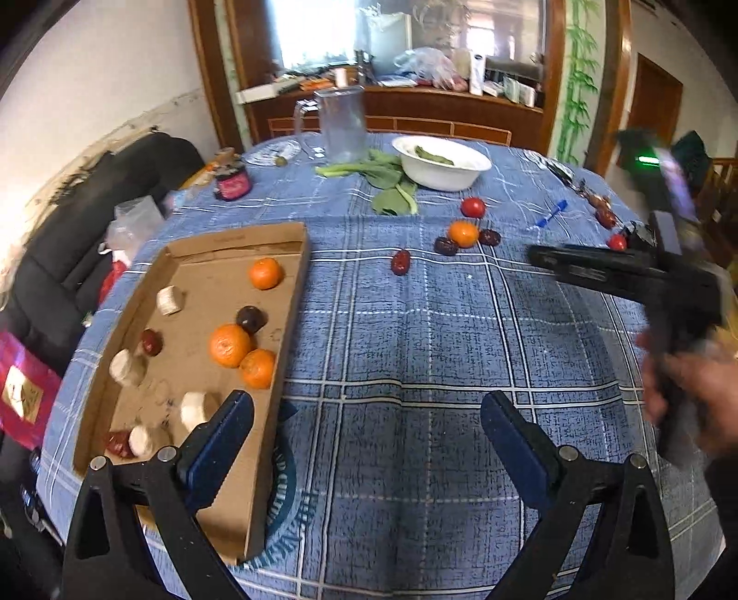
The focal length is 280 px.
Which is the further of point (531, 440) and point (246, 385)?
point (246, 385)

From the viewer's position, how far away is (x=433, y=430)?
18.8 centimetres

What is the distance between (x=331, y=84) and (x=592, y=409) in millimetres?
1170

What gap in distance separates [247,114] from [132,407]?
1.34m

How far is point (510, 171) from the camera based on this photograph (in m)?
0.44

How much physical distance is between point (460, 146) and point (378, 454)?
469 millimetres

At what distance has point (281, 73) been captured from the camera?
931 mm

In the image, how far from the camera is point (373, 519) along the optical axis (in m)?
0.15

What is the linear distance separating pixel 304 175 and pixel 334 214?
17.4cm

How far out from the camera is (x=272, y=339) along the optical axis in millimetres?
242

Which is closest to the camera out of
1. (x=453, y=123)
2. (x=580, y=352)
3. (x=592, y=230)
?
(x=580, y=352)

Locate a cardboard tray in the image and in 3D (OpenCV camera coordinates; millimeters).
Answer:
(281, 233), at (-95, -85, 294)

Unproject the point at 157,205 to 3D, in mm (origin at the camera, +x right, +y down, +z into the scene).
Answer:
(-868, -436, 875)

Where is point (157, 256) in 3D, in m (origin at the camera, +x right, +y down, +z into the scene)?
(-0.270, -0.070, 0.286)

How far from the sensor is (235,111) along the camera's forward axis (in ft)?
3.67

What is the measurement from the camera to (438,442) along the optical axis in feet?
0.60

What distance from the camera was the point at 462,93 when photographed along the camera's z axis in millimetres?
680

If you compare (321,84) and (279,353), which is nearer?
(279,353)
